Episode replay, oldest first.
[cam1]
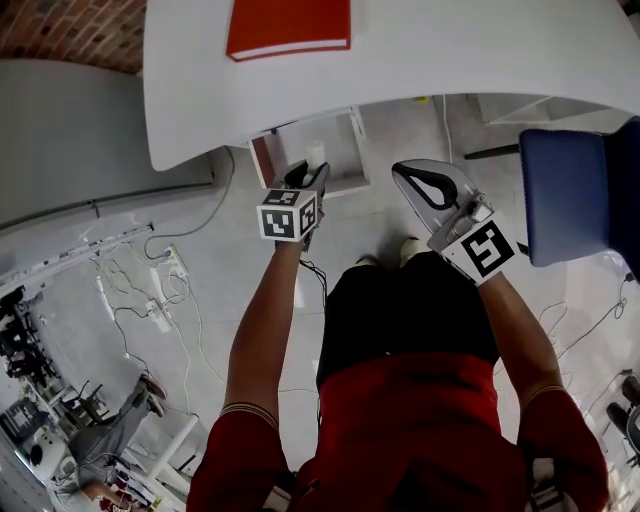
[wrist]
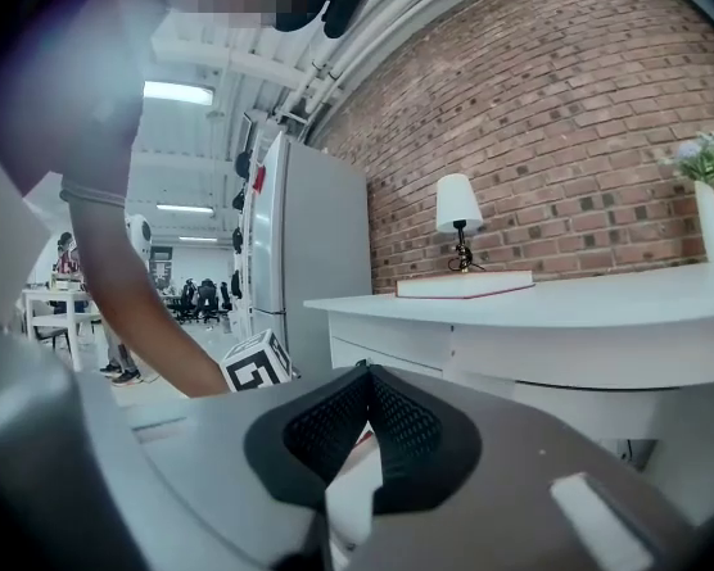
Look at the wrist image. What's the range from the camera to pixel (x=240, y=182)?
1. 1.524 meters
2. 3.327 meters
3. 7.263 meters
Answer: 2. 3.327 meters
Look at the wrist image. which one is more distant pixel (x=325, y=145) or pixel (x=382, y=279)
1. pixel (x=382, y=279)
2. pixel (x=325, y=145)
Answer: 2. pixel (x=325, y=145)
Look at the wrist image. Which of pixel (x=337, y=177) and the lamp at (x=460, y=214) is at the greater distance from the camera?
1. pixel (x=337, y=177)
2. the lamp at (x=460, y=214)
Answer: 1. pixel (x=337, y=177)
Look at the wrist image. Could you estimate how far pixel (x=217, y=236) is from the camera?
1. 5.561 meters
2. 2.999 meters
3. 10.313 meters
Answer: 1. 5.561 meters
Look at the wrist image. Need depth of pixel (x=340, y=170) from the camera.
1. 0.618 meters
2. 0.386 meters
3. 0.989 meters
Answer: 3. 0.989 meters
